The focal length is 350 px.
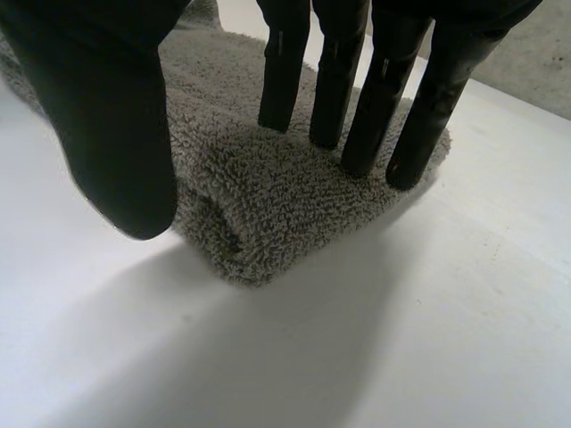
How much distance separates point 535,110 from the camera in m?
0.591

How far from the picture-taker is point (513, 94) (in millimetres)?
631

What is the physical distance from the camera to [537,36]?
0.586 meters

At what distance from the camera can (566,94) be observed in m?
0.588

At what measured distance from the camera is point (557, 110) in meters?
0.602

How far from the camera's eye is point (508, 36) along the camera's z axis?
60.9cm
